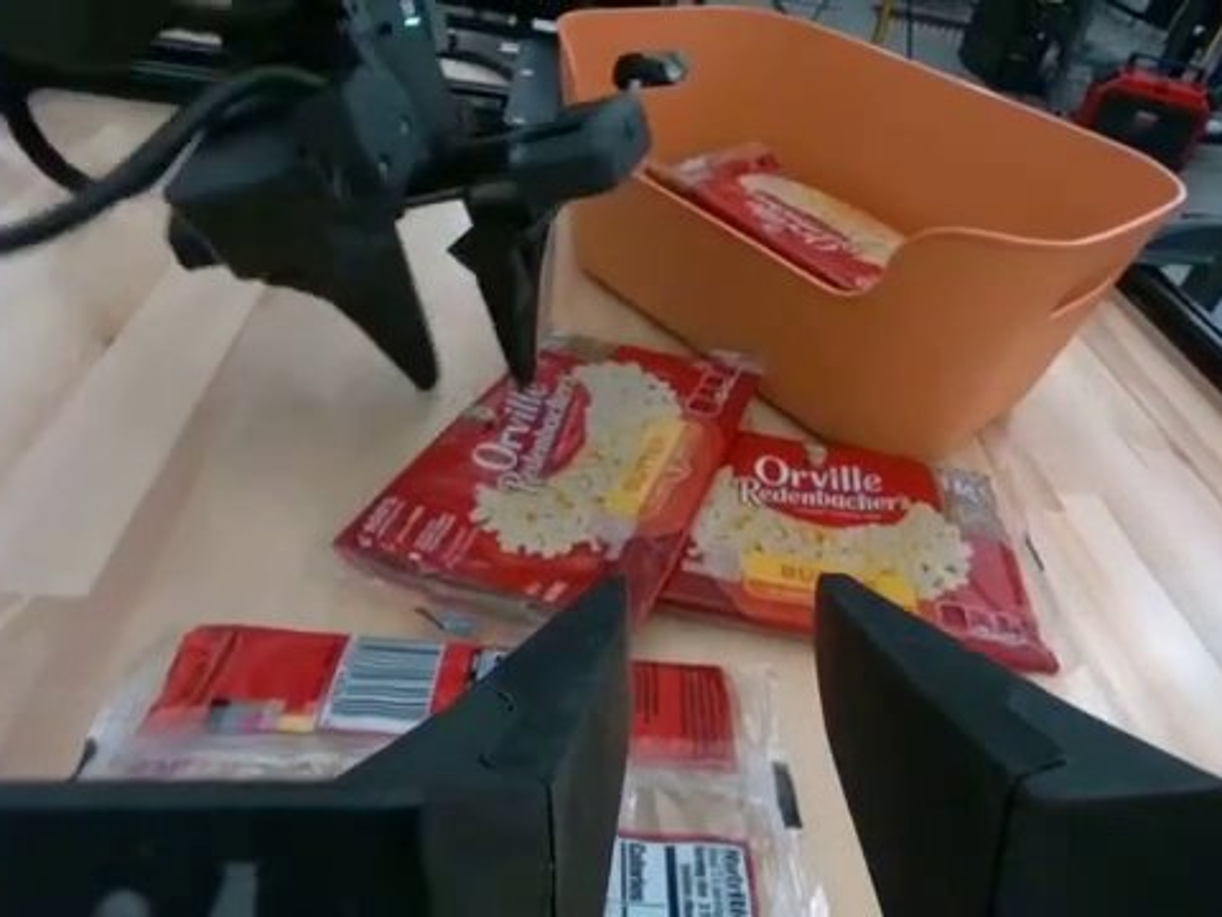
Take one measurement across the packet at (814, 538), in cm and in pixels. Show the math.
Physical size ≈ 12.3 cm
Edges: (699, 519), (1020, 573)
Apparent size = √((1020 − 699)² + (573 − 519)²) = 326 px
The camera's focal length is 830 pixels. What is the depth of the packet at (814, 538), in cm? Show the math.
Distance from the camera = focal length × physical size / apparent size = 830 × 12.3 / 326 = 31.3 cm
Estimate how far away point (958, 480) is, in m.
0.35
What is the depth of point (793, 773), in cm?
24.7
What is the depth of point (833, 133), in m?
0.50
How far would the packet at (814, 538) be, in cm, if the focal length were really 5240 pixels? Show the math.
Distance from the camera = focal length × physical size / apparent size = 5240 × 12.3 / 326 = 197.7 cm
